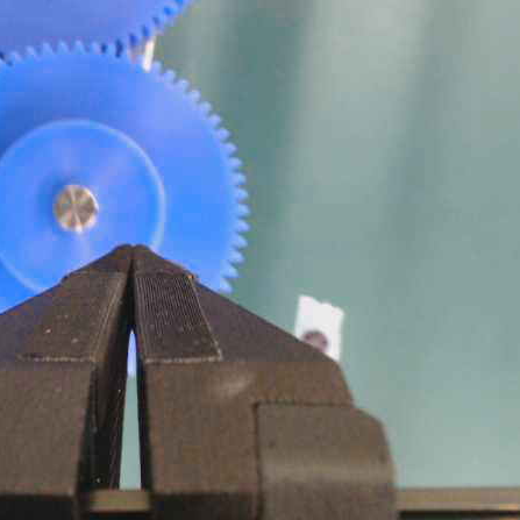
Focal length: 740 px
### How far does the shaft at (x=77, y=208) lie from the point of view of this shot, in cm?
The camera is 20.3 centimeters from the shaft at (x=77, y=208).

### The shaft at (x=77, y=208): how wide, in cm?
About 1.2 centimeters.

